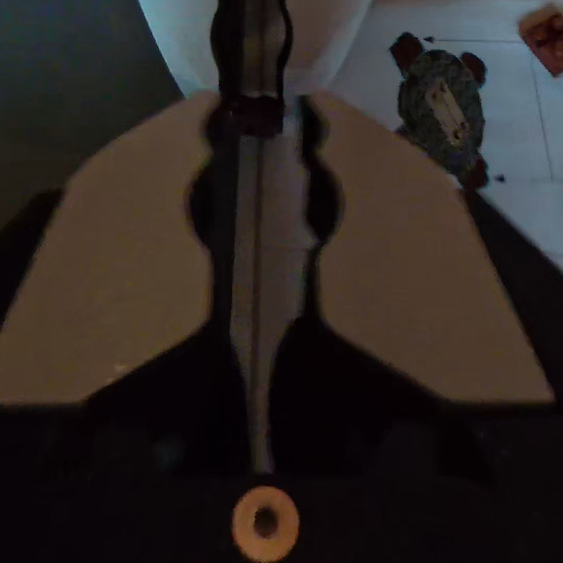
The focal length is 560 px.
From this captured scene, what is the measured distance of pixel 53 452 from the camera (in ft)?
0.213

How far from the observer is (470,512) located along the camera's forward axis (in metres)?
0.058

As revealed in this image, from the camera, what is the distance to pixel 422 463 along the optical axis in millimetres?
64

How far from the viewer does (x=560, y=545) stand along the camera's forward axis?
0.056 meters

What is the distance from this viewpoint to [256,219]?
0.559ft

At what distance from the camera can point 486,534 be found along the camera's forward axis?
0.186ft

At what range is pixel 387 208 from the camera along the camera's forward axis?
0.091 meters

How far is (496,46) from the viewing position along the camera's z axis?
18.0 centimetres

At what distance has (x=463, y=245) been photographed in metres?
0.085

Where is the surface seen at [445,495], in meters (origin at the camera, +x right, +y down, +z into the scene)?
(0.015, 0.018, 0.058)
